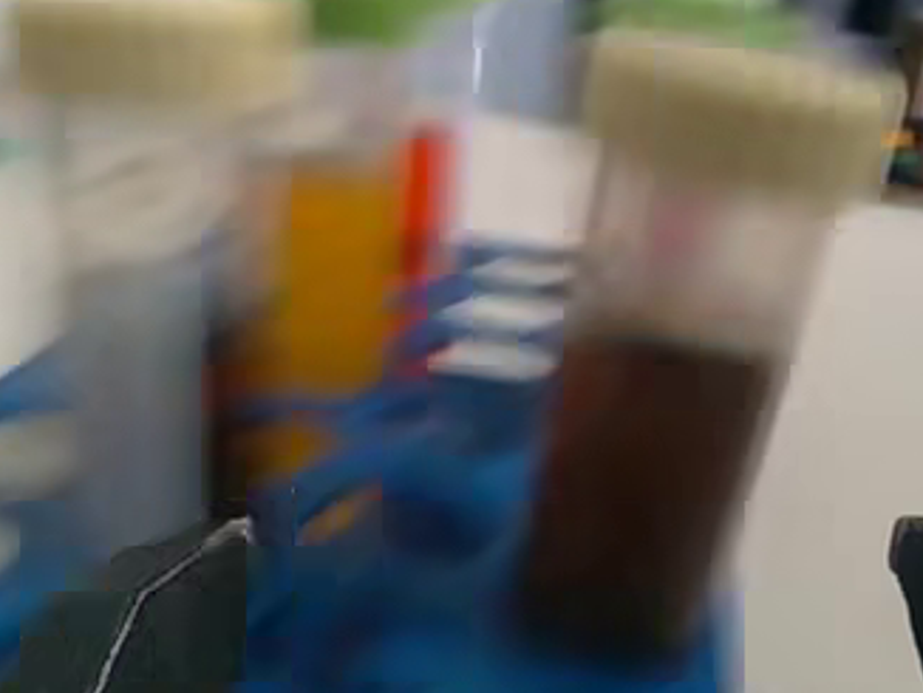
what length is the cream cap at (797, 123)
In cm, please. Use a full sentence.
The estimate for the length of the cream cap at (797, 123) is 3.6cm.

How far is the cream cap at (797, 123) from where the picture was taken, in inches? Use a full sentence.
Measured from the camera, the cream cap at (797, 123) is 4.9in away.

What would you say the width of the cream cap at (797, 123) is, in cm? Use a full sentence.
The cream cap at (797, 123) has a width of 1.5cm.

